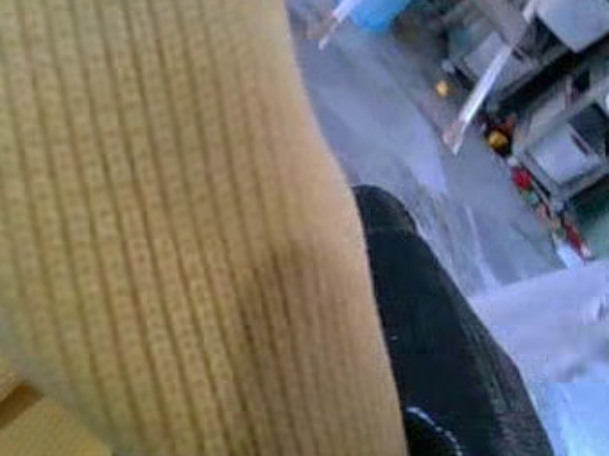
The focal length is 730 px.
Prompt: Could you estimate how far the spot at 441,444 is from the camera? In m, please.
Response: approx. 0.065 meters

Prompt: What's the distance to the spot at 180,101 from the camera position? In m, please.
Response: approx. 0.058 meters

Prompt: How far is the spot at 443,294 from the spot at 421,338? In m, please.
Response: approx. 0.006 meters

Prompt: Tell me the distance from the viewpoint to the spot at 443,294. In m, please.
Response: approx. 0.072 meters

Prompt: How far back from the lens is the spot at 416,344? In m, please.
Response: approx. 0.069 meters

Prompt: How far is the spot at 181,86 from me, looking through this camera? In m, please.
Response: approx. 0.058 meters

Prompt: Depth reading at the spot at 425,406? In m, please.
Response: approx. 0.066 meters

